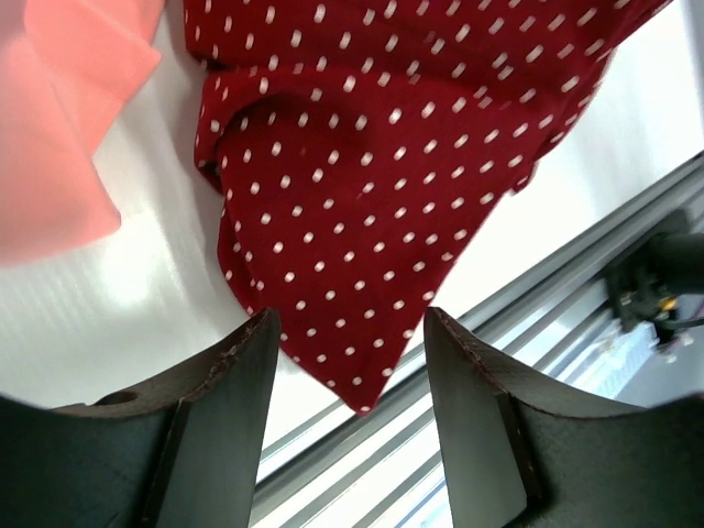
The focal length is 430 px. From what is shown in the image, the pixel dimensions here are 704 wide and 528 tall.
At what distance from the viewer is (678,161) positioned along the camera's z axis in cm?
51.3

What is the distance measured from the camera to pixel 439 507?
278 millimetres

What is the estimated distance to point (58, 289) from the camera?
16.9 centimetres

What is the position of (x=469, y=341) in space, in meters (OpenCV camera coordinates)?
(0.029, 0.020, 0.109)

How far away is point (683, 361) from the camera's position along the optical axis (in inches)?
19.42

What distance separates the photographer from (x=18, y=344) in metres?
0.162

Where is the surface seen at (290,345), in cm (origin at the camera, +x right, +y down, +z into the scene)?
(-3.0, 4.0, 20.5)

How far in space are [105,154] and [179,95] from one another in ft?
0.142

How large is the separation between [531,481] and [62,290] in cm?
17.9

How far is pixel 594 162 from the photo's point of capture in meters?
0.401

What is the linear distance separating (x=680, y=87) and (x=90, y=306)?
649 millimetres

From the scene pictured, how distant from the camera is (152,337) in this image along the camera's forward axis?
187 millimetres

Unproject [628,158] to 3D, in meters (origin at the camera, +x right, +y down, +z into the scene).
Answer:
(0.283, -0.105, 0.440)

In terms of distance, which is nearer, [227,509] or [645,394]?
[227,509]

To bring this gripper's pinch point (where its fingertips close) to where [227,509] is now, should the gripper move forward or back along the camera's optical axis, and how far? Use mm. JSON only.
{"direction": "back", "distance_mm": 59}

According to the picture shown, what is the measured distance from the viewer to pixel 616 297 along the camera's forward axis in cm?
39.7

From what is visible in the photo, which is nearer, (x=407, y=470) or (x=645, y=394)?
(x=407, y=470)

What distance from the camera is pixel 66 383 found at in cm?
16.9

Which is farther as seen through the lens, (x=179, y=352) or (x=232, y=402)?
(x=179, y=352)

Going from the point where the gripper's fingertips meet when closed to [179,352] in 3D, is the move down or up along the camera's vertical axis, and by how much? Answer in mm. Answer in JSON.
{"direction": "down", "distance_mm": 23}

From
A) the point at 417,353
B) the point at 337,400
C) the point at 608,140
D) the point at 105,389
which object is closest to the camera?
the point at 105,389

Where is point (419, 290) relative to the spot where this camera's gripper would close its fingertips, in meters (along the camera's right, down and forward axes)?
(0.032, -0.004, 0.049)

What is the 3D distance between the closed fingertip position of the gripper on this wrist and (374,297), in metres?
0.050

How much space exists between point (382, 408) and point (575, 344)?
20.8 cm

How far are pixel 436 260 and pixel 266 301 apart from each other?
0.079 meters

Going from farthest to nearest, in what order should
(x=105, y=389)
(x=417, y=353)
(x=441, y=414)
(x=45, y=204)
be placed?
(x=417, y=353)
(x=105, y=389)
(x=45, y=204)
(x=441, y=414)

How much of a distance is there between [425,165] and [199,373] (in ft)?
0.420
